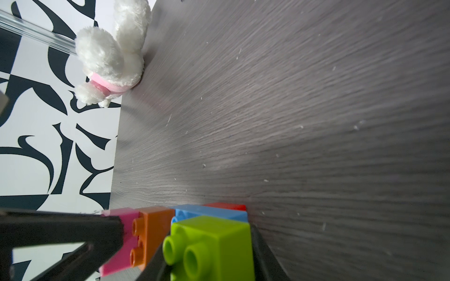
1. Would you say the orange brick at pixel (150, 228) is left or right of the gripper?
Left.
